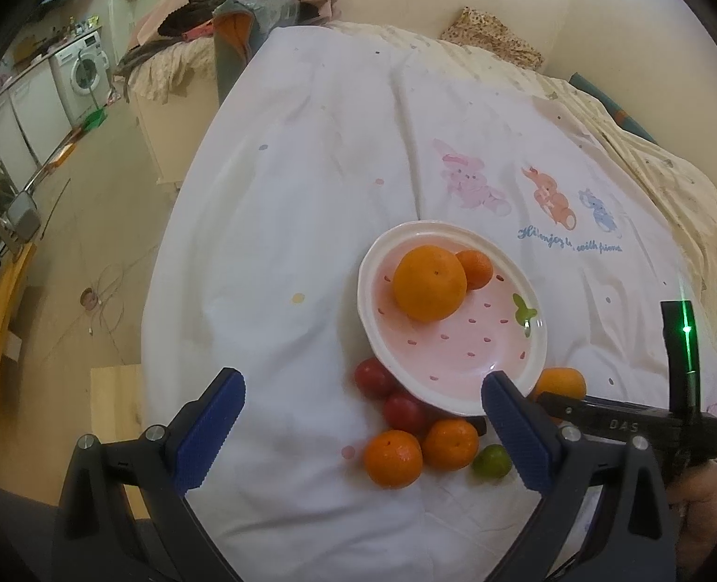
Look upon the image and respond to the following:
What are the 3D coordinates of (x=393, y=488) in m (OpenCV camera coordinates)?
(0.023, 0.132, 0.158)

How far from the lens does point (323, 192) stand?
29.0 centimetres

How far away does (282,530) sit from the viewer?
14.1cm

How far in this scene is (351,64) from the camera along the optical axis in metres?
0.479

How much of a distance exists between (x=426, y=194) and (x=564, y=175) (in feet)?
1.246

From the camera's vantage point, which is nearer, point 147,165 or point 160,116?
point 160,116

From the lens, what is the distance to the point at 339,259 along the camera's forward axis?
25.5cm

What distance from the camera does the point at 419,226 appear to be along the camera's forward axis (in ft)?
0.928

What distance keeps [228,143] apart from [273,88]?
0.121 meters

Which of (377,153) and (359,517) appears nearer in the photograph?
(359,517)

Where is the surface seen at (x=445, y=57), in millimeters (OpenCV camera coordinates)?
(297, -805, 714)

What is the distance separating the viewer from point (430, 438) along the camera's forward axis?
0.183 metres

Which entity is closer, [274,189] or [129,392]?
[274,189]

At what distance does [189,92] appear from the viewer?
1.654 feet

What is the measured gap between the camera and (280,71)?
33.0 cm

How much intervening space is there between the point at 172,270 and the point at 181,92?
2.010ft

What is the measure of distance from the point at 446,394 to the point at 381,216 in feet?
0.613
